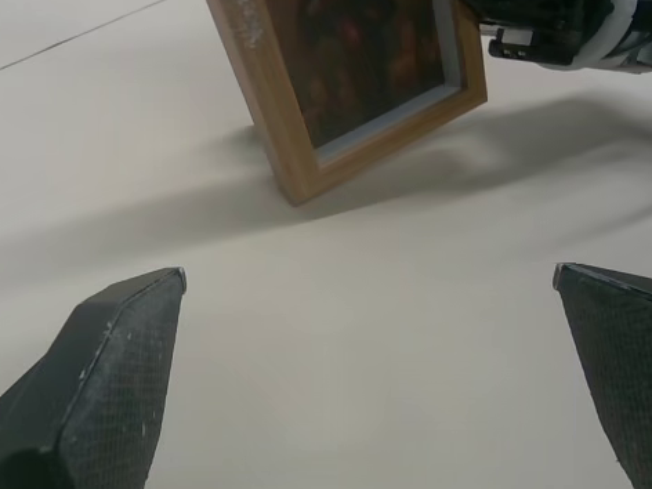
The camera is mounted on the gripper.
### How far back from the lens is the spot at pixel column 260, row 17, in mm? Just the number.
233

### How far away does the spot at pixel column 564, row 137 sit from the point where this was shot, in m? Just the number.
0.351

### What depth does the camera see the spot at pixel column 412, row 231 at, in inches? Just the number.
11.2

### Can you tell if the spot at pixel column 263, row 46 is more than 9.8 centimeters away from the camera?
Yes

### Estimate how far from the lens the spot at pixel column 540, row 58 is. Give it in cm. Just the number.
28.4

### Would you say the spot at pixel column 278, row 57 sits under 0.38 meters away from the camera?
Yes

